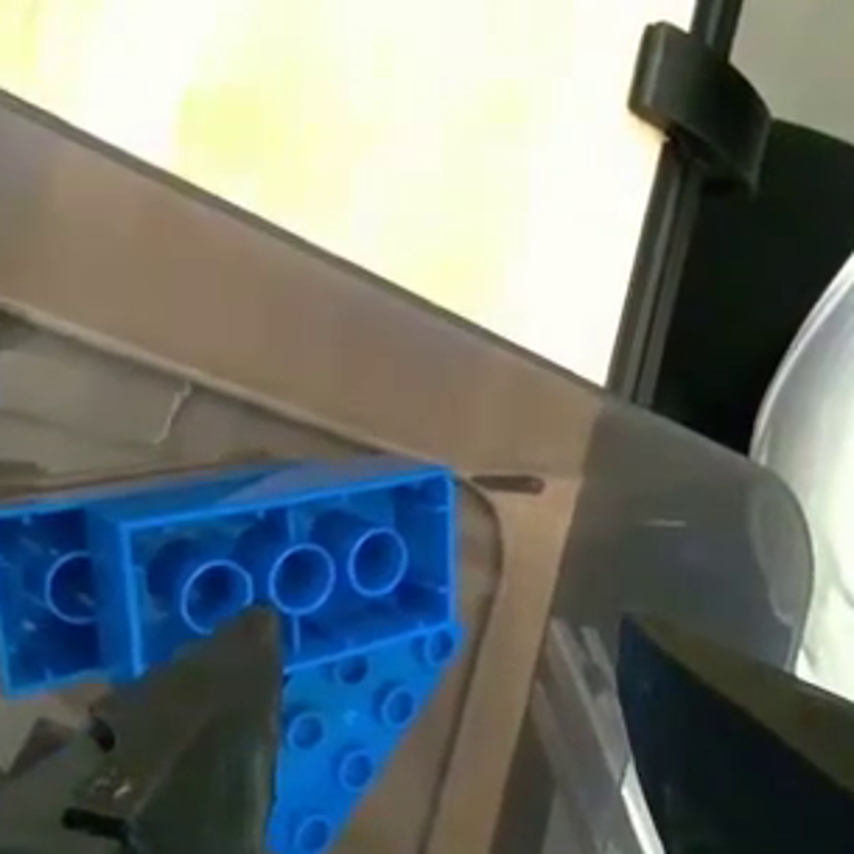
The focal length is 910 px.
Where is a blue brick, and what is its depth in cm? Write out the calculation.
Pixel: (315, 539)
Edges: (99, 587), (452, 549)
Size in pixels = sqrt((452 - 99)**2 + (587 - 549)**2) = 355 px
Actual size ~ 6.6 cm
Distance from the camera = focal length * actual size / size in pixels = 910 * 6.6 / 355 = 16.9 cm
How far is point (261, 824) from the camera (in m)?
0.099
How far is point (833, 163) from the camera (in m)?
0.686
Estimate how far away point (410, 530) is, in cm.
17.4
